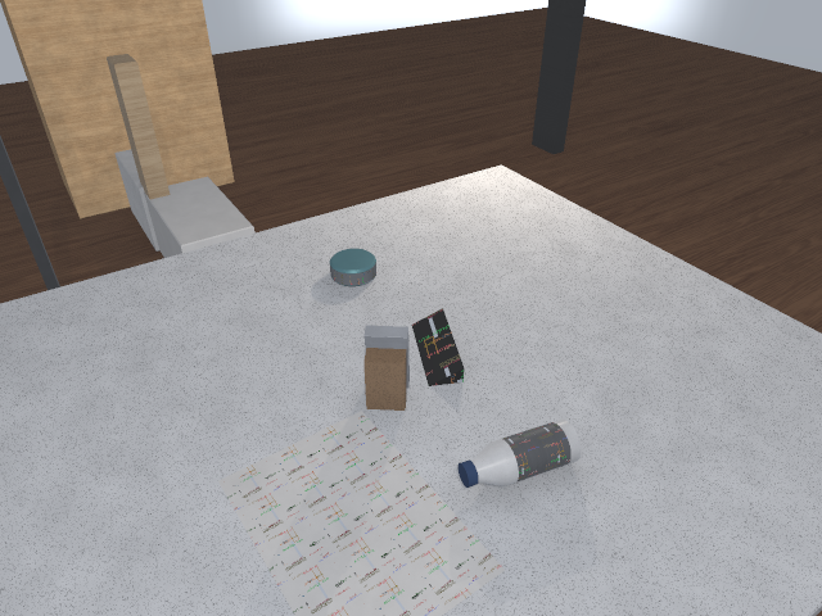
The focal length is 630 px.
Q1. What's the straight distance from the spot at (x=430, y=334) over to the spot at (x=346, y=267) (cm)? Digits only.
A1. 22

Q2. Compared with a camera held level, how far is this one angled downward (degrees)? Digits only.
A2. 36

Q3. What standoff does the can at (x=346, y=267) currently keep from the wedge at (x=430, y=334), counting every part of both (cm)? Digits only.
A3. 14

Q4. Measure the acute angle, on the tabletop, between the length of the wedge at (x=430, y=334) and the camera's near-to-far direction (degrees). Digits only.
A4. 9

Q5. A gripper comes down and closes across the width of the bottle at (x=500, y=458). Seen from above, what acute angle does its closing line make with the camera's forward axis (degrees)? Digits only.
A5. 22

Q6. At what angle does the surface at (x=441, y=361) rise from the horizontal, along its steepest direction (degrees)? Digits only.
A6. 28

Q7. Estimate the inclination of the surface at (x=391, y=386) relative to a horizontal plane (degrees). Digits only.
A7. 90

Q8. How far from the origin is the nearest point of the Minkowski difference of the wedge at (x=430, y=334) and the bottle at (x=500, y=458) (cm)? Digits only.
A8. 15

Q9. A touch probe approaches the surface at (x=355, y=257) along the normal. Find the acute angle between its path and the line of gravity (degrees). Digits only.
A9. 0

